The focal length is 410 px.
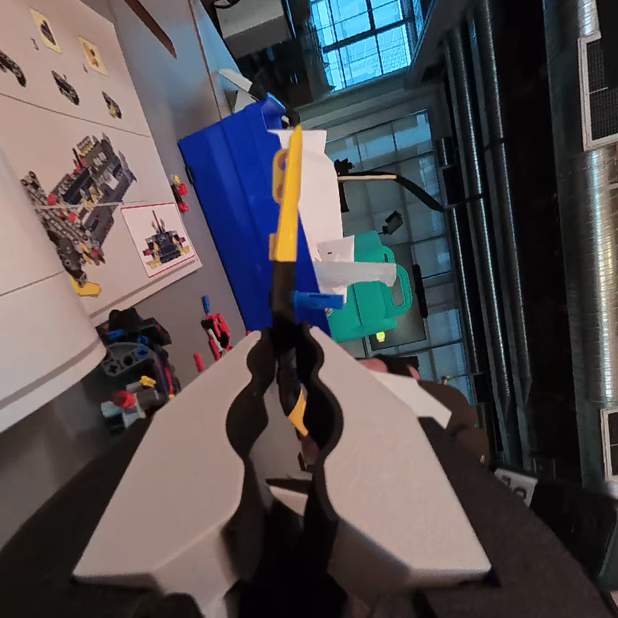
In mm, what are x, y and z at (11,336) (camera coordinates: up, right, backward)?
(-9, -85, -115)

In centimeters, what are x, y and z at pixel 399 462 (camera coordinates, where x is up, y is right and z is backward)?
(-3.2, 1.8, -8.1)

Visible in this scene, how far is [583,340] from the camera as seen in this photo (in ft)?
11.964

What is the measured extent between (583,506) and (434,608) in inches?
7.73

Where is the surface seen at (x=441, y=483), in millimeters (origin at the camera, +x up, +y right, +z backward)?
(-34, 25, -76)

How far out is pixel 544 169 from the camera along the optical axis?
198.32 inches

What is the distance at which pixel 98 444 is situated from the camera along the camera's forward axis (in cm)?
19.6

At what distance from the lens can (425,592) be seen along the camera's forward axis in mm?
56

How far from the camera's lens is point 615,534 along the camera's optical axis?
18.3 centimetres

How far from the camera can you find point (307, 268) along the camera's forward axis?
480 millimetres

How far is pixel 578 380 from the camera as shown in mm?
3785

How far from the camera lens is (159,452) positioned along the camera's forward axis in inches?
3.19

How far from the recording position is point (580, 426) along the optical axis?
3804 mm

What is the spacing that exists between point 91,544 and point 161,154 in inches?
15.52
